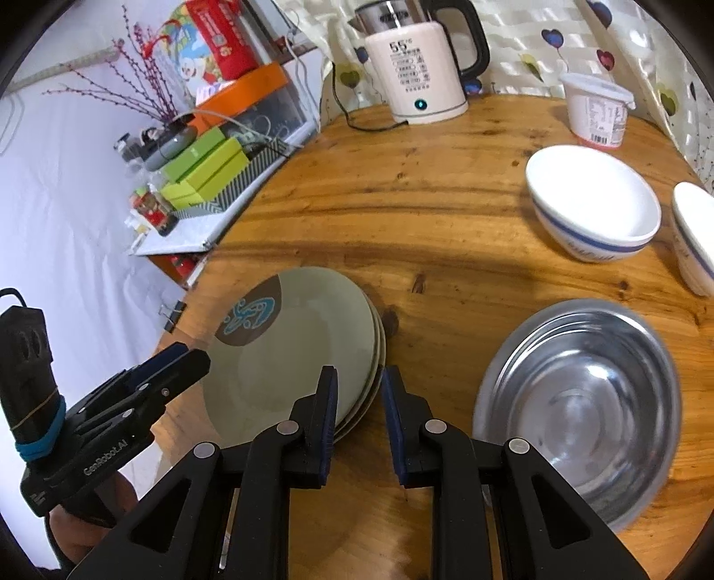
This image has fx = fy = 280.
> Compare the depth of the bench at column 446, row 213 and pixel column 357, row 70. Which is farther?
The more distant is pixel column 357, row 70.
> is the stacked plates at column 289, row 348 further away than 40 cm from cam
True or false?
false
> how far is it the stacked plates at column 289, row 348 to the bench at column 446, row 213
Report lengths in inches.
Estimated: 7.3 in.
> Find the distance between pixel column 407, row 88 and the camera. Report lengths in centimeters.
Close to 33.4 cm.
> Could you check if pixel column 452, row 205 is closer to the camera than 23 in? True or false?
true
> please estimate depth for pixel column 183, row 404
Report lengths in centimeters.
Pixel column 183, row 404 sits about 24.4 cm away.
